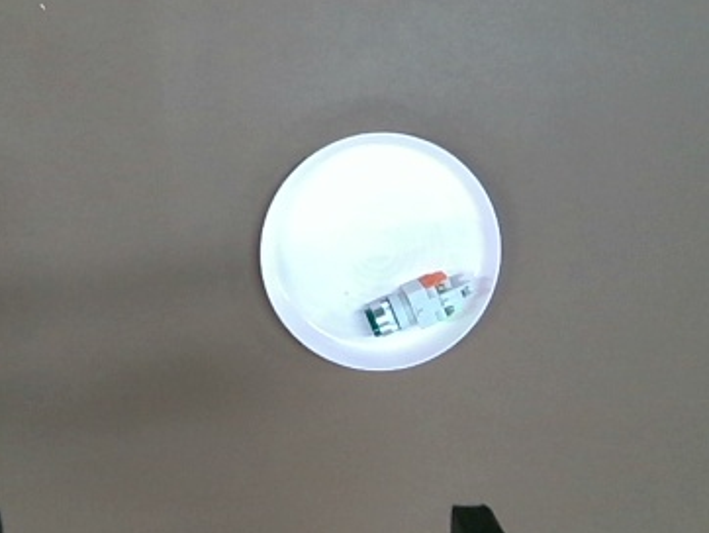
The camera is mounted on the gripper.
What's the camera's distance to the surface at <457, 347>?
62.0 centimetres
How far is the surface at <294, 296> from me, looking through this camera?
59.7 centimetres
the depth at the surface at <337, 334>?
60.5 centimetres
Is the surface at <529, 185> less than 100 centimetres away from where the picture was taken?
yes
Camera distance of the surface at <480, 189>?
59.1 centimetres
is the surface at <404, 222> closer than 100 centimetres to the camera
yes
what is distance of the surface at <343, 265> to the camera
59.8 centimetres
